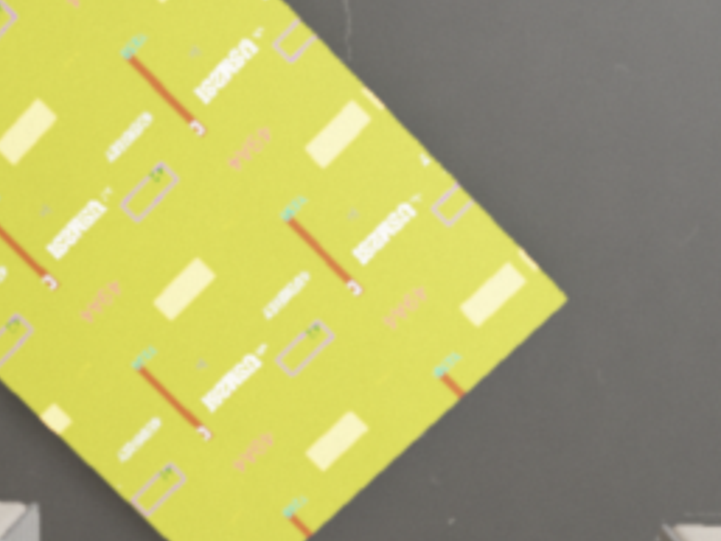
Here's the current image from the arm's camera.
Between the book seen at 152,203 and the spot at pixel 265,315, how far is it in meters? Answer in a sentence.
=> distance from the spot at pixel 265,315 to the book seen at 152,203 is roughly 0.054 m
What's the range from the camera to the book seen at 152,203 in meters? Answer in a sentence.
=> Seen from the camera, the book seen at 152,203 lies at a depth of 0.376 m.
Quick one: depth of the spot at pixel 265,315 in meters? Answer in a sentence.
=> The distance between the lens and the spot at pixel 265,315 is 0.379 m.
What depth does the camera see the spot at pixel 209,273 at in meters? Answer in a sentence.
=> In camera coordinates, the spot at pixel 209,273 has a depth of 0.378 m.
